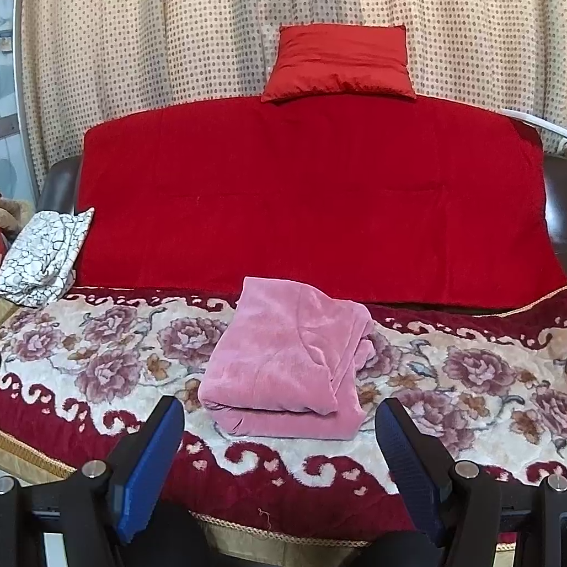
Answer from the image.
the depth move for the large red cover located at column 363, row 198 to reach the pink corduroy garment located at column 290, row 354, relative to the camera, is closer
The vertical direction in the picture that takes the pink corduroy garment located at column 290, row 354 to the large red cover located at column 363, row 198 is up.
